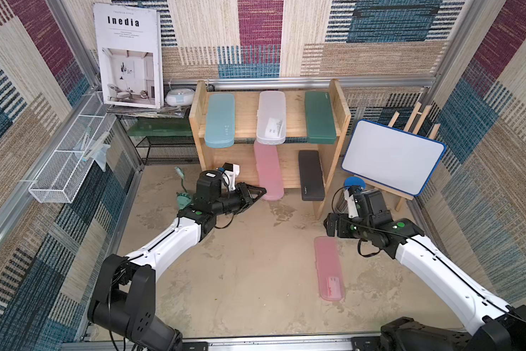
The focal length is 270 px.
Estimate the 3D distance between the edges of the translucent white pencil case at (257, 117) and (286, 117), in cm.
7.6
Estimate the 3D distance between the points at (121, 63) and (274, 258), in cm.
78.0
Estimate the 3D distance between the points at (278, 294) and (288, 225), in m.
0.260
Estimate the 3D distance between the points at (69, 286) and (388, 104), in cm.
127.4
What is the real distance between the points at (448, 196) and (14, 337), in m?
1.315
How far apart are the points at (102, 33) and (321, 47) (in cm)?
66.3
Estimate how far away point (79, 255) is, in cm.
85.5
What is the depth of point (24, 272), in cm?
65.8
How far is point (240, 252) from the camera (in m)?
0.956
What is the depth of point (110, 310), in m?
0.451
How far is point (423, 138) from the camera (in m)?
0.913
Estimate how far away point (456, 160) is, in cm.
90.1
